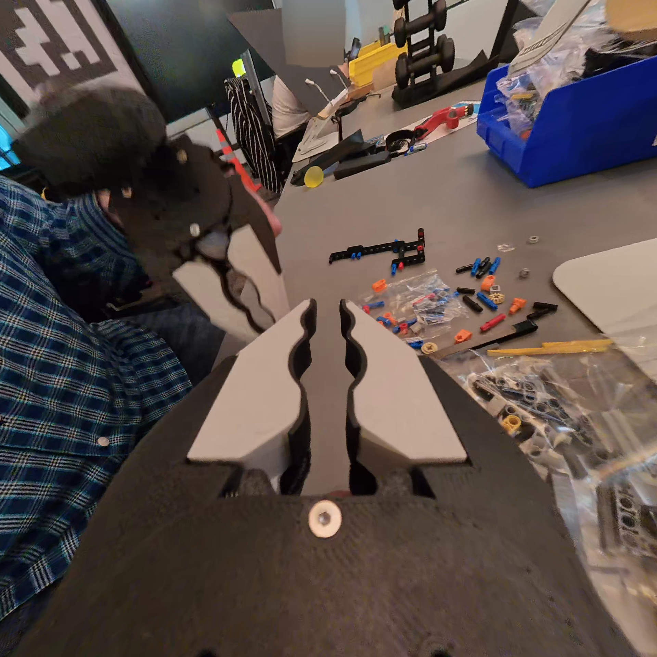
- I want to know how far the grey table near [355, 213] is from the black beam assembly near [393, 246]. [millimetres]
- 156 millimetres
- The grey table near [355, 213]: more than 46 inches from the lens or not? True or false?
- False
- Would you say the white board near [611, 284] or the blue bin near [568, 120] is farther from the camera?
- The blue bin is farther.
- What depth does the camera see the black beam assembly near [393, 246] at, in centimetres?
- Around 35.3 centimetres.
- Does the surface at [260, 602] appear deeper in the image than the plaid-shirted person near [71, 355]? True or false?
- False
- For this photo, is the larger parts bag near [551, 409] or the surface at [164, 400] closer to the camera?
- Looks like the larger parts bag near [551, 409].
